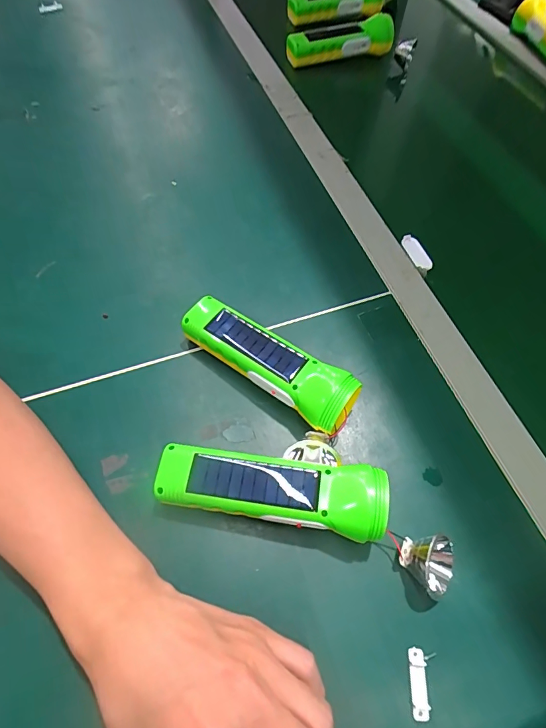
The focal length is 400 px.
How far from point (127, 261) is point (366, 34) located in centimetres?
53.7

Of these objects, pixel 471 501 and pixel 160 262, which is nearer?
pixel 471 501

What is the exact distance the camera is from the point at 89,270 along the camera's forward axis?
428mm

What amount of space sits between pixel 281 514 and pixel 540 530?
0.196m

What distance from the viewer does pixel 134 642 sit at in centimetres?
22.7

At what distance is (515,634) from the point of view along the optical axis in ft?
0.906

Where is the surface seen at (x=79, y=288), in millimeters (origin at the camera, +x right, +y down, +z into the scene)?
(-202, -78, 422)

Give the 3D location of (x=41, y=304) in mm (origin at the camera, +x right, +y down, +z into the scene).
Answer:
(-236, -61, 413)

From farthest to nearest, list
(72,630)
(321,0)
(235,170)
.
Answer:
(321,0), (235,170), (72,630)

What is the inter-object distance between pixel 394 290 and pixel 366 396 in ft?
0.413

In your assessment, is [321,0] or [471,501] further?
[321,0]

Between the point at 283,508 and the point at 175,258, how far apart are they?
285mm

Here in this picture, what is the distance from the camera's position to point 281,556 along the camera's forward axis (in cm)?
29.9

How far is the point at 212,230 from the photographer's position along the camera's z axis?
17.53 inches

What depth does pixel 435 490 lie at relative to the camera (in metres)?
0.324

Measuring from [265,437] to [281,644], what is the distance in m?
0.142

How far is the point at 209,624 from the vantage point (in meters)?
0.241

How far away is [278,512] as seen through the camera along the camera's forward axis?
27.8cm

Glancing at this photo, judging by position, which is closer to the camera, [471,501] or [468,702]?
[468,702]

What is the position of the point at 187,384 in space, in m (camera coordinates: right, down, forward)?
(-0.077, 0.018, 0.364)

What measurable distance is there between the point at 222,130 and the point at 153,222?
0.202 metres

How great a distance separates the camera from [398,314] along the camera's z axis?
1.326ft

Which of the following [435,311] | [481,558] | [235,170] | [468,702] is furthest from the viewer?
[235,170]
